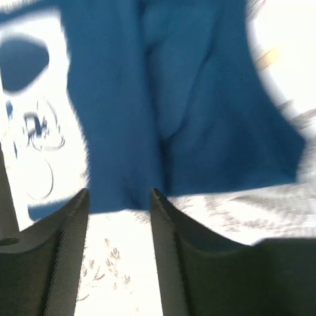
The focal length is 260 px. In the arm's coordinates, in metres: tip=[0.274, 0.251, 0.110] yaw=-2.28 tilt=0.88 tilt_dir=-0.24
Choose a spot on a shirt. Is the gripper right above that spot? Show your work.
Shirt: at (187, 99)
Where the gripper would land: (165, 174)
Gap right in the image ≈ 0.016 m
Gap up in the image ≈ 0.061 m
Image right, in the arm's axes = (cos(yaw), sin(yaw)) = (cos(-2.28), sin(-2.28)) = (-0.651, -0.759)
Image up, in the arm's axes = (-sin(yaw), cos(yaw)) = (0.759, -0.651)
Move = gap right × image right + gap up × image up = 0.016 × (-0.651, -0.759) + 0.061 × (0.759, -0.651) = (0.036, -0.052) m
Goal = tip + move = (0.274, 0.251) + (0.036, -0.052) = (0.310, 0.199) m
Distance to move = √(0.036² + (-0.052)²) = 0.063 m
Lined up (within 0.02 m)? 0.063 ≥ 0.02, so no
